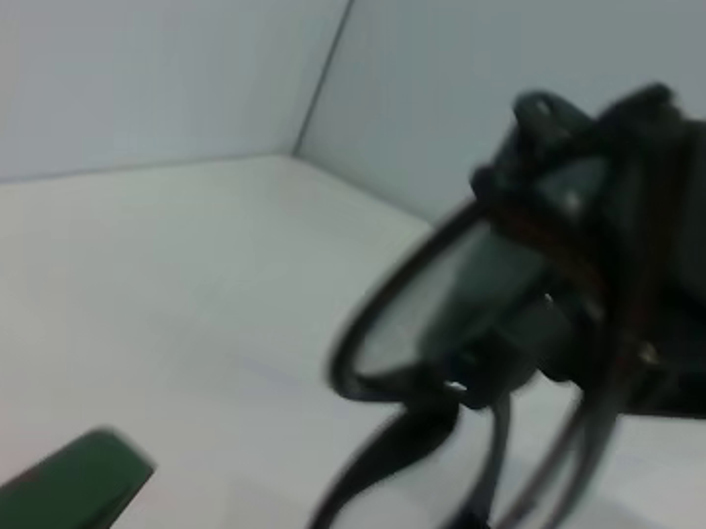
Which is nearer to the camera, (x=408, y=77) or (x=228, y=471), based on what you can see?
(x=228, y=471)

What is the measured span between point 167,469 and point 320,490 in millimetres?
62

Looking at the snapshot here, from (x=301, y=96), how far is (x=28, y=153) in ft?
1.013

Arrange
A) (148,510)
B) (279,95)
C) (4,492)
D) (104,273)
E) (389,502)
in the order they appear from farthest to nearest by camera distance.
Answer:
(279,95) → (104,273) → (389,502) → (148,510) → (4,492)

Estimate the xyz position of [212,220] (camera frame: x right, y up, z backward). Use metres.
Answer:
(-0.084, 0.027, -0.717)

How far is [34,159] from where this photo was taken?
0.643 m

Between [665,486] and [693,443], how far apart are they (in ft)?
0.267

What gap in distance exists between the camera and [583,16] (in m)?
0.836

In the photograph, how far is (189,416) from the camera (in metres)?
0.474

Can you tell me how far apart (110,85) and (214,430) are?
10.78 inches

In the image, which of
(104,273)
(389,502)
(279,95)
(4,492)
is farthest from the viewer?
(279,95)

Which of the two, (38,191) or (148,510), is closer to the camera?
(148,510)

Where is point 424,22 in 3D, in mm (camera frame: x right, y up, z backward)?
(53, 180, -883)

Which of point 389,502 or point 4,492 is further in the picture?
point 389,502

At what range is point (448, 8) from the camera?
87.4 centimetres

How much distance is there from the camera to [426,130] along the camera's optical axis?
35.23 inches

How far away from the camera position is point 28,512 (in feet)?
0.785

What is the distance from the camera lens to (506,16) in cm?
85.8

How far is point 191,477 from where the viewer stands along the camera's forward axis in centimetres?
43.2

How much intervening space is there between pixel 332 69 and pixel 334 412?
17.54 inches

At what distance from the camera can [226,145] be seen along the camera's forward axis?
0.839 meters

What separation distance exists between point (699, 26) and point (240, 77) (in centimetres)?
31.2

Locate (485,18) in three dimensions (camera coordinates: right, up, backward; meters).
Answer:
(0.096, 0.179, -0.865)
